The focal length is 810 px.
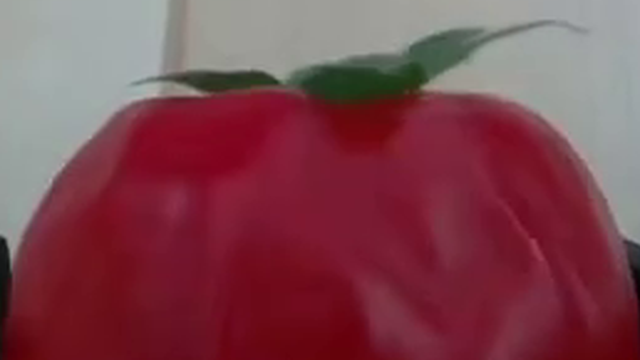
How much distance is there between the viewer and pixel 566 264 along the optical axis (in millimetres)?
80

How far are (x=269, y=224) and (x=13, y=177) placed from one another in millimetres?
70

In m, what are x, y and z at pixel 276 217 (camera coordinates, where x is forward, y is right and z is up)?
(0.073, -0.004, -0.003)

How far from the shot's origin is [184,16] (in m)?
0.137

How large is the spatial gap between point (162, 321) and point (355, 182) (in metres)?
0.022

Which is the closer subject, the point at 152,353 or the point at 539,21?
the point at 152,353

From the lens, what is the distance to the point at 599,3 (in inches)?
5.74

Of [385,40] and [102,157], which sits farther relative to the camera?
[385,40]

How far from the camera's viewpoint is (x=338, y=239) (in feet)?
0.240

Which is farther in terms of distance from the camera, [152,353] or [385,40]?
[385,40]

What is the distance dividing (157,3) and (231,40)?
0.049 feet

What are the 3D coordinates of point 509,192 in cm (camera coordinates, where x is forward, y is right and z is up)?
(7.9, 1.8, -0.1)

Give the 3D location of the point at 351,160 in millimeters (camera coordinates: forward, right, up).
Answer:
(76, 3, 2)

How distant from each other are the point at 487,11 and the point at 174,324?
0.093 meters

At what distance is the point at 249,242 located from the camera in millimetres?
72

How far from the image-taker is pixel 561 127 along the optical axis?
0.454 ft

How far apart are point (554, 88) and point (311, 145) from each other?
7.7 cm

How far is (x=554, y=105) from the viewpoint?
13.9cm

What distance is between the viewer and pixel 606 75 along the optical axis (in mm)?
142

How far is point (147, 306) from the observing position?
2.83 inches

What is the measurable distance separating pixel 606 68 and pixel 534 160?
0.222 ft
